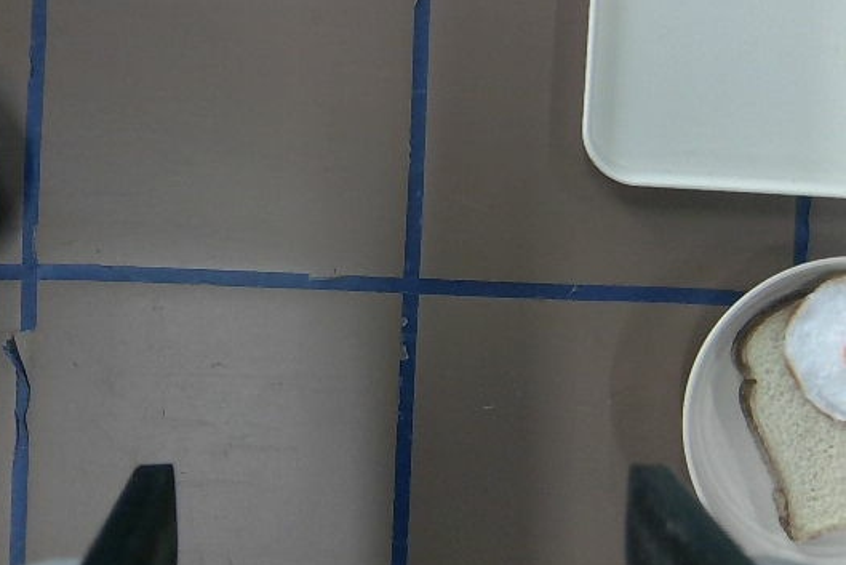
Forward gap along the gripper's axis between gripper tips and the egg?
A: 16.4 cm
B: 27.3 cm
B

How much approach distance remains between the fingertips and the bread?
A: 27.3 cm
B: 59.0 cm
A

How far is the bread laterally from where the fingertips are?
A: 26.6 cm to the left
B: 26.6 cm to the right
B

